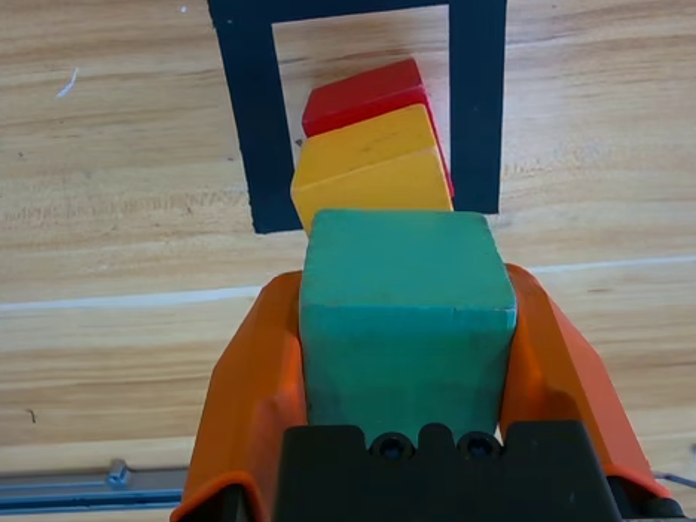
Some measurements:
Distance of the spot at (x=124, y=293) from the lens (centimeters)? Digits only.
26.7

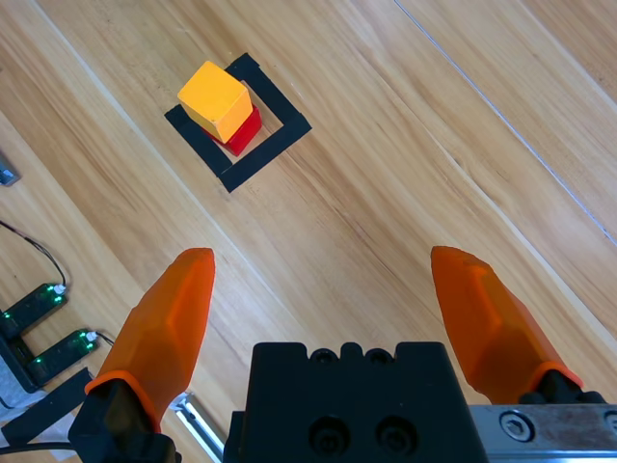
Distance of the spot at (x=78, y=49) from the lens (centimeters)? Digits only.
37.0

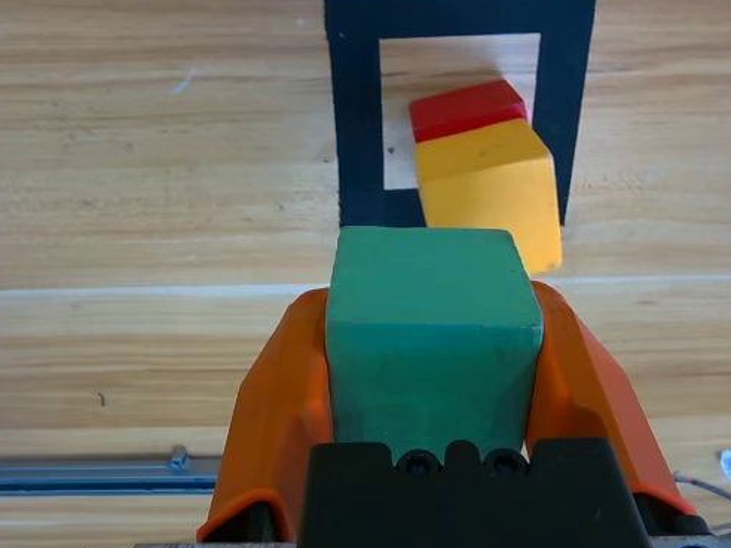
Distance of the spot at (x=730, y=2) from the lens (centimeters)? Digits only.
21.5

